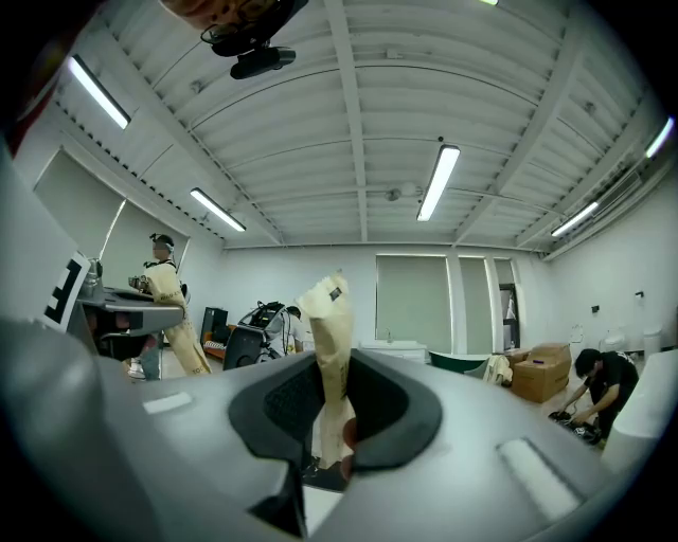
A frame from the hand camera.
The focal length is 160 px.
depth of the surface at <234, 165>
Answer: The depth is 64.4 inches.
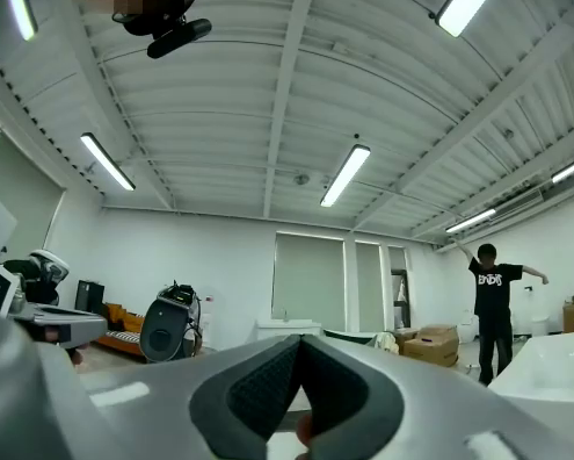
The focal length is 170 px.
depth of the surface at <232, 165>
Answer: The depth is 92.0 inches.
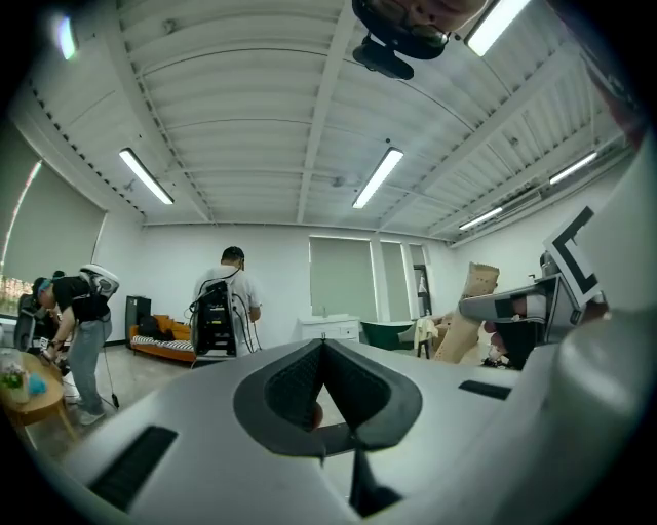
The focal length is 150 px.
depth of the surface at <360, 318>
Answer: The depth is 124.3 inches.
